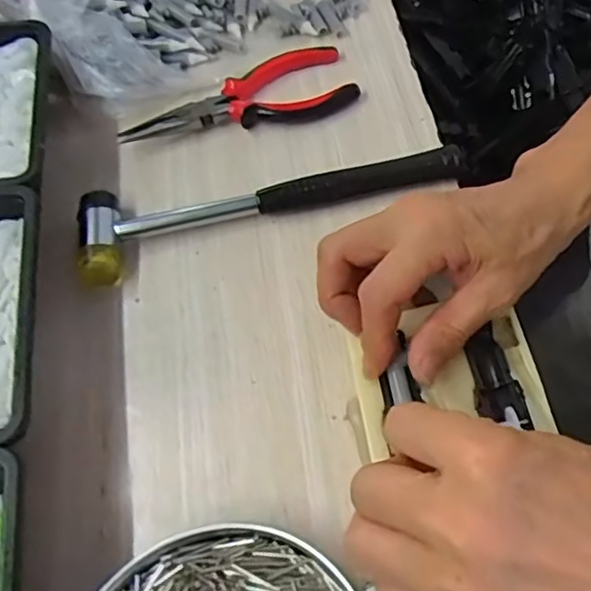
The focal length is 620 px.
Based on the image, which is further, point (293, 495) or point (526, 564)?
point (293, 495)

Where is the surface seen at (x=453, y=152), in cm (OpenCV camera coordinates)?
(10.0, -9.1, 37.5)

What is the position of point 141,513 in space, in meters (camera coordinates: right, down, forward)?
(-0.072, 0.104, 0.326)

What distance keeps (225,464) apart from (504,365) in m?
0.149

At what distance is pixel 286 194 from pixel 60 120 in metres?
0.195

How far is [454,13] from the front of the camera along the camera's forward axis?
58.2 cm

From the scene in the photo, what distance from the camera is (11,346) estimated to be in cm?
33.5

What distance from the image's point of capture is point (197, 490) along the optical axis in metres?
0.326

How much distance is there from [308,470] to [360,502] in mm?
78

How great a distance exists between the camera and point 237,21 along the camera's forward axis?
46.3cm

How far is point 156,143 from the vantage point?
0.424 m

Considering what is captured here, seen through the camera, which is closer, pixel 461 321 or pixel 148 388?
pixel 461 321

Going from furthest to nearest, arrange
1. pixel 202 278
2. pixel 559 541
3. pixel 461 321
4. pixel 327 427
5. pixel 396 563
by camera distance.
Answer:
pixel 202 278 → pixel 327 427 → pixel 461 321 → pixel 396 563 → pixel 559 541

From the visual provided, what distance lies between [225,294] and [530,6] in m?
0.441

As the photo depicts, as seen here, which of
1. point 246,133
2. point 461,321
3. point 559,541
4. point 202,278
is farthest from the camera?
point 246,133

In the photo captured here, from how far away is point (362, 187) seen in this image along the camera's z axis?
14.94 inches

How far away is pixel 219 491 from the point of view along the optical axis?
0.324m

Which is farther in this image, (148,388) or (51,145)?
(51,145)

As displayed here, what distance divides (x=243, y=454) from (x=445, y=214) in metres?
0.159

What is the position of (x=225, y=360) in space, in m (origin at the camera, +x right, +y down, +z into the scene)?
(-0.036, 0.034, 0.353)

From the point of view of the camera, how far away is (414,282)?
28.2 centimetres

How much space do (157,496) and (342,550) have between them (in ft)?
0.317

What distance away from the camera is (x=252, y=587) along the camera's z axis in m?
0.292
